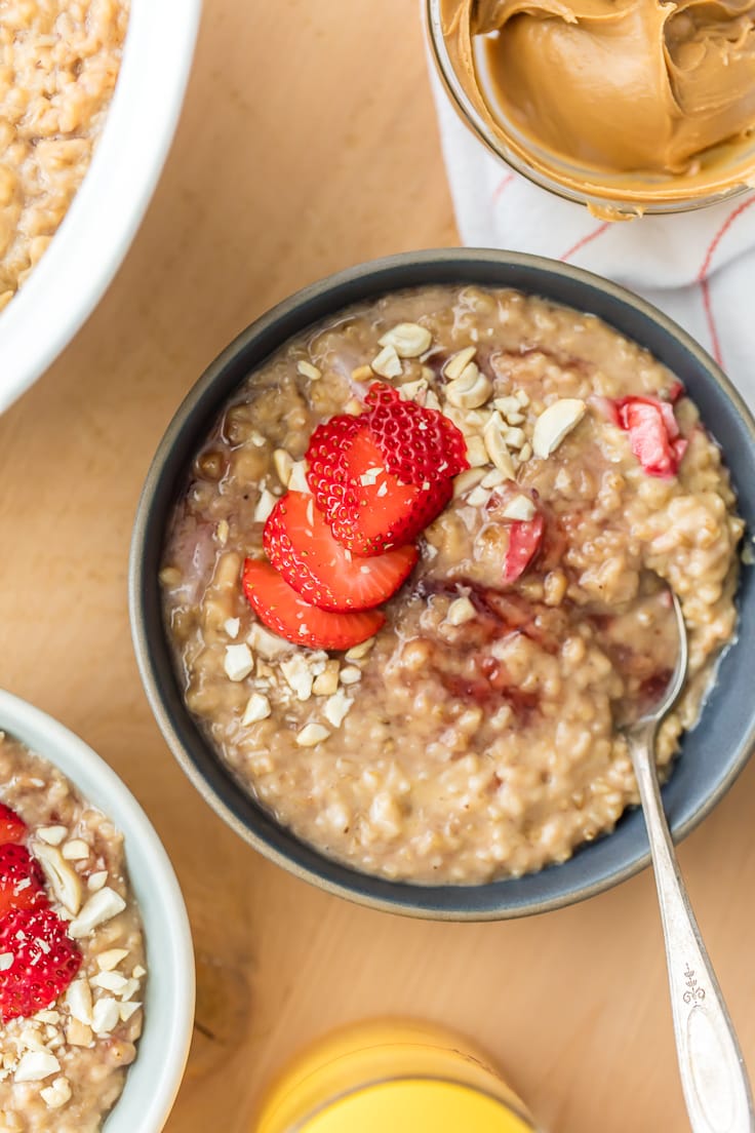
Query: What's the physical length of the strawberry slice with seeds at 328,558 in m? Number only.
Result: 0.035
